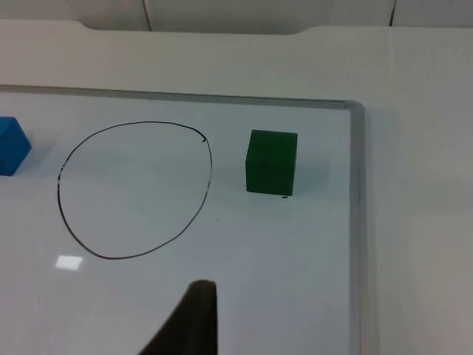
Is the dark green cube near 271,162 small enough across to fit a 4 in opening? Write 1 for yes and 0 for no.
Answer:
1
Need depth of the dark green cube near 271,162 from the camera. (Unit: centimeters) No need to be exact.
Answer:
Approx. 45 cm.
